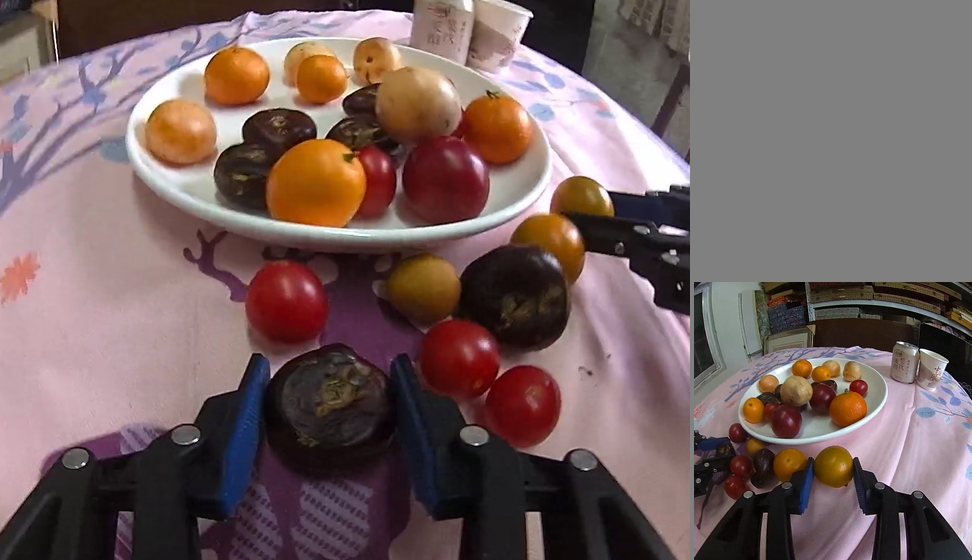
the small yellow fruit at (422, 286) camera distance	0.137 meters
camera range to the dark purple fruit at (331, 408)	0.106 meters
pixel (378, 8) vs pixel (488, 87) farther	pixel (378, 8)
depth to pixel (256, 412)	0.101 meters
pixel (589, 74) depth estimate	1.154 meters
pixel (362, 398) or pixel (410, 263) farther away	pixel (410, 263)
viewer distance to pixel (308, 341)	0.140 meters
